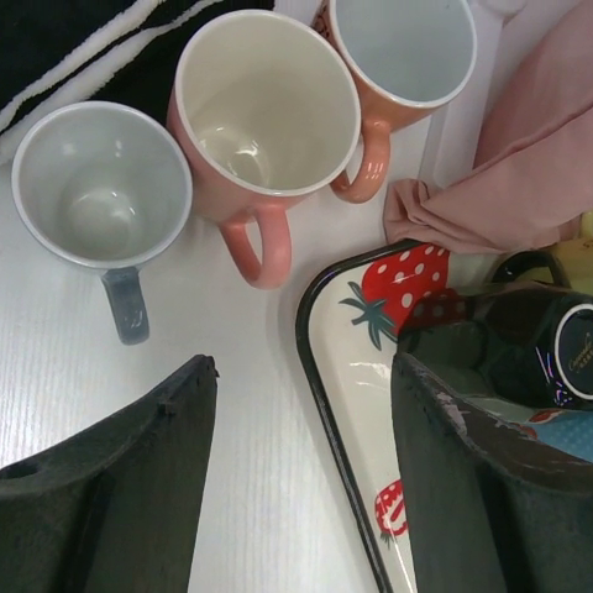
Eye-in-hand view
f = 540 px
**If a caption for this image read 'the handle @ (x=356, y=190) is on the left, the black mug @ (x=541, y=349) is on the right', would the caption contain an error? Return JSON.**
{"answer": "no"}

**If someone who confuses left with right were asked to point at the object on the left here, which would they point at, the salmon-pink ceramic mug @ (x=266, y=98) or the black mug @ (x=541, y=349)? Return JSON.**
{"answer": "the black mug"}

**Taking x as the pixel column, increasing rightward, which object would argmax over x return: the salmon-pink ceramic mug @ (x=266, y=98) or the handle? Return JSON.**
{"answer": "the handle"}

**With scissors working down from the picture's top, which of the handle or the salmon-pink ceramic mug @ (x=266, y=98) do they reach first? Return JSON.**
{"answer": "the salmon-pink ceramic mug"}

